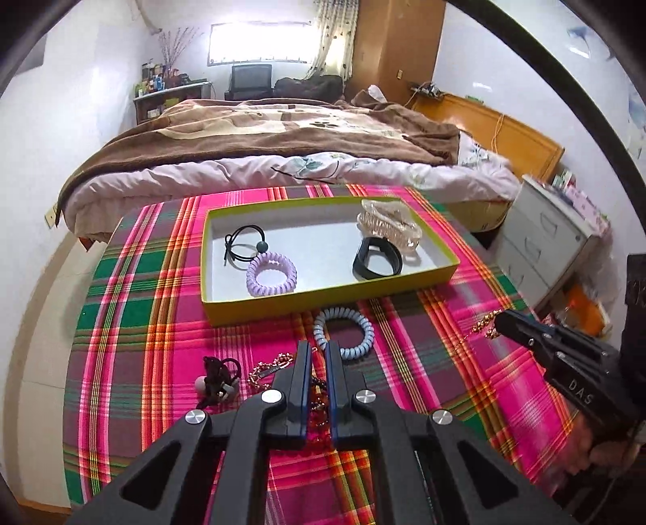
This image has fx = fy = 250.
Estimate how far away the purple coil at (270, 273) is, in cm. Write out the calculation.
Physical span ≈ 5.1 cm
Edges: (246, 275), (296, 271)
Span in pixels = √((296 - 246)² + (275 - 271)²) = 50 px
Depth = focal length · physical span / span in pixels = 250 · 5.1 / 50 = 25.5 cm
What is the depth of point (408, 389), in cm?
18.8
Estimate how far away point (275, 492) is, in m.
0.122
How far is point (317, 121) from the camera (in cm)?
105.0
